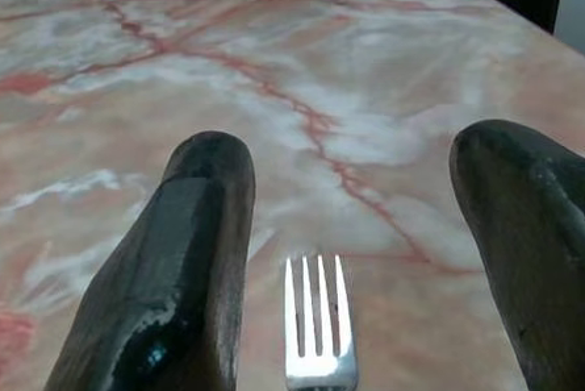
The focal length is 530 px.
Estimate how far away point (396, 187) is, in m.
0.259
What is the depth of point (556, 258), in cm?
6.7
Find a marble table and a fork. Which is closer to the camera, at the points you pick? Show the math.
Marble table: at (133, 115), depth ≈ 35.8 cm
Fork: at (318, 357), depth ≈ 17.6 cm
Depths: 17.6 < 35.8
Answer: fork
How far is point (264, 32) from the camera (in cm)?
47.0
